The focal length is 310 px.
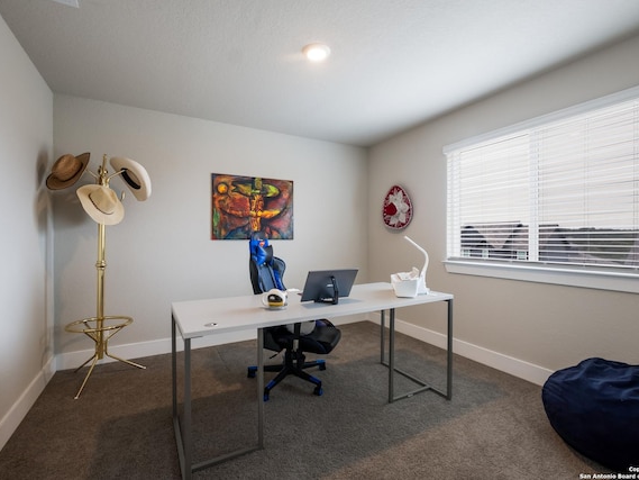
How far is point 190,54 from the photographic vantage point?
2.18 metres

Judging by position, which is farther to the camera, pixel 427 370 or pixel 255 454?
pixel 427 370

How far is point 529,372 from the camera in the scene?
8.38 ft

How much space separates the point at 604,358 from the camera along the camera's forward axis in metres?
2.16

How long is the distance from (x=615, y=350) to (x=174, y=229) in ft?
12.6

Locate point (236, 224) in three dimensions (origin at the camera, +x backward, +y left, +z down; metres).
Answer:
(-3.53, 0.96, -0.18)

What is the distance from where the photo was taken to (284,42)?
80.3 inches

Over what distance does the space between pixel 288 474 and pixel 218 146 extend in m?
3.09

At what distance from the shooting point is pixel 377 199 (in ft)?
14.1

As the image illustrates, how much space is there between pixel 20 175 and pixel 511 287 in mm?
3907

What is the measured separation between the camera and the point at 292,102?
9.73 ft

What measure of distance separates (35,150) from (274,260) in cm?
202

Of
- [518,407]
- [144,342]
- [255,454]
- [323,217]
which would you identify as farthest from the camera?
[323,217]

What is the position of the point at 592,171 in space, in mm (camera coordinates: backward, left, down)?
(-2257, -1994, -502)

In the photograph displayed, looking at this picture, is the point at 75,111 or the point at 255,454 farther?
the point at 75,111

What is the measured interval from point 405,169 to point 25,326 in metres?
3.86

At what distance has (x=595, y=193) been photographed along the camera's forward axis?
2.23 metres

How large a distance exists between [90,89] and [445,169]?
3.47m

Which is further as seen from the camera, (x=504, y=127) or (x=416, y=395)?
(x=504, y=127)

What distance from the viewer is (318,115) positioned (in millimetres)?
3265

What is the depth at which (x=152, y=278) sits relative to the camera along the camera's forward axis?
3126 millimetres

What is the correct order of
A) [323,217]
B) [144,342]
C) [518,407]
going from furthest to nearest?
[323,217], [144,342], [518,407]

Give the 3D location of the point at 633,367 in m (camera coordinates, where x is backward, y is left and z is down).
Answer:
(-1.87, -1.90, 0.77)
